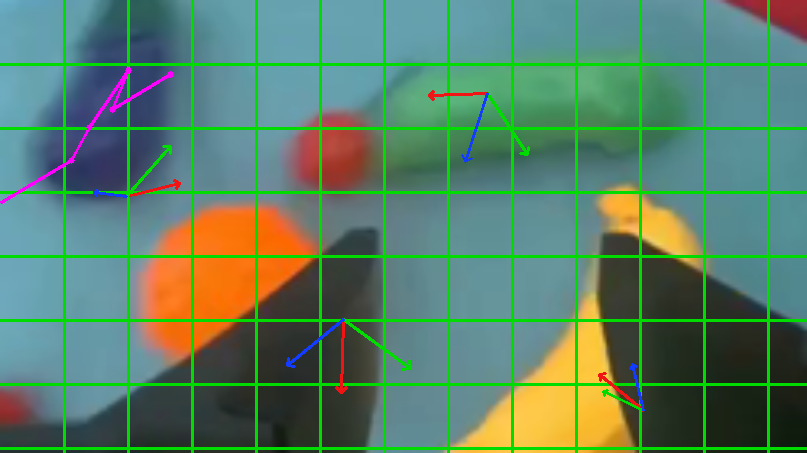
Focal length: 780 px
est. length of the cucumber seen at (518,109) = 0.093 m.
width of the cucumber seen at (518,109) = 0.028 m.
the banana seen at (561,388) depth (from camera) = 0.199 m.
